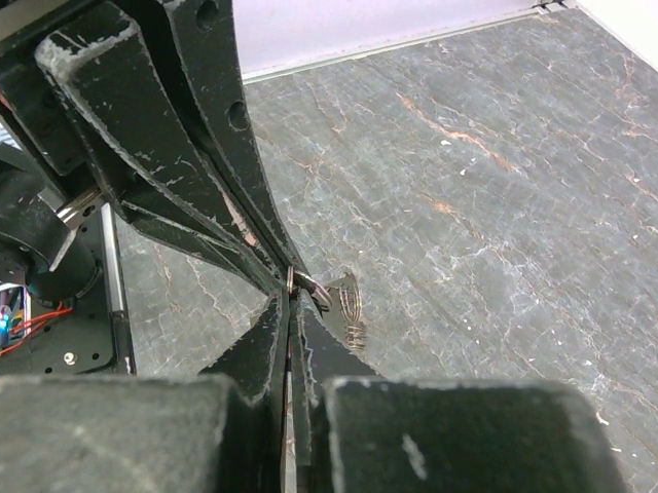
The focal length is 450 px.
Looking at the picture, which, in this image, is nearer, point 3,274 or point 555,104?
point 3,274

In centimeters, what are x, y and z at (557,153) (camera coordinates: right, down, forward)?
(25.9, -10.6, 52.4)

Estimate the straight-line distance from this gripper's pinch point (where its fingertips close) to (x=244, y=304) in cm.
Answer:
27.1

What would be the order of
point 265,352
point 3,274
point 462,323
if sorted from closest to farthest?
point 265,352, point 3,274, point 462,323

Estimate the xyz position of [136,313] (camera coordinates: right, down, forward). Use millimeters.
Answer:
(-180, 63, 400)

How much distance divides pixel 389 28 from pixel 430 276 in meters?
0.444

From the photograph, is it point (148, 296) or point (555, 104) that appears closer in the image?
point (148, 296)

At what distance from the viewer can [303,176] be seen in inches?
19.46

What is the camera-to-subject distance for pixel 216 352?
384mm

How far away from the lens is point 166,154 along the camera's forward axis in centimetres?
12.1

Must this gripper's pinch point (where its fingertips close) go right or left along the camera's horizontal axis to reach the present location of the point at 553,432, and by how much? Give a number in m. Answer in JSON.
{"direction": "right", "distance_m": 0.029}

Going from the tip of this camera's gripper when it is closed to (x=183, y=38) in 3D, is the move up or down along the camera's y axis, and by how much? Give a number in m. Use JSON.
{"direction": "up", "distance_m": 0.069}

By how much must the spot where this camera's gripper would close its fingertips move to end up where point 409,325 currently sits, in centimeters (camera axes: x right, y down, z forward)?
(8.5, 5.3, 25.6)

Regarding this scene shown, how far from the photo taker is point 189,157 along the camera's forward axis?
5.05 inches

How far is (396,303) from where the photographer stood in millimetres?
416

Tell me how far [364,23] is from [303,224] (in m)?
0.382

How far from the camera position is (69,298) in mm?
384

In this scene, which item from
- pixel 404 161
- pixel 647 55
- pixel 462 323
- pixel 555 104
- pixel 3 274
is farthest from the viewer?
pixel 647 55

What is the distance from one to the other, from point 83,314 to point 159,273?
77mm

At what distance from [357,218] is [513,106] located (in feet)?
0.865

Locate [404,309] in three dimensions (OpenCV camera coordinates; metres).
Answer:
(0.068, 0.058, 0.413)

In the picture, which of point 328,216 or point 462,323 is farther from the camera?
point 328,216

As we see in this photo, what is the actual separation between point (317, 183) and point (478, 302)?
205 mm

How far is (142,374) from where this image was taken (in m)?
0.371

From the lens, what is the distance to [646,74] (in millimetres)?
604

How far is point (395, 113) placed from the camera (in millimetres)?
552

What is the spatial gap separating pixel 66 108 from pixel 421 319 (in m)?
0.353
